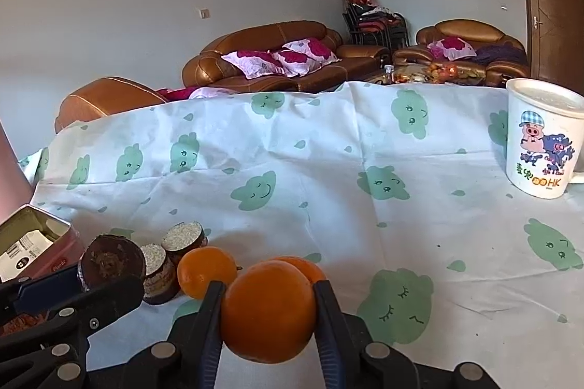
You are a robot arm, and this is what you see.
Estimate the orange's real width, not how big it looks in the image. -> 3.0 centimeters
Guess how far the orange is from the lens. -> 9.5 centimeters
